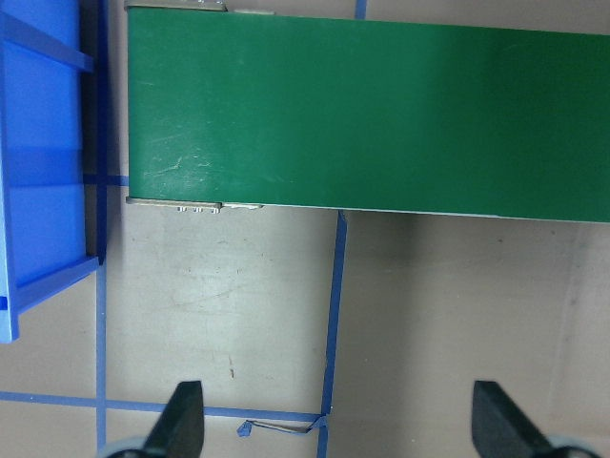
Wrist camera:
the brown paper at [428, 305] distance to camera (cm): 45.6
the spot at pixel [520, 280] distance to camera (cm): 45.2
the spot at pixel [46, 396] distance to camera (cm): 46.9
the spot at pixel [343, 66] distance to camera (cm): 35.5
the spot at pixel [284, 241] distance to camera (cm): 44.5
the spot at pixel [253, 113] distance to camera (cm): 36.0
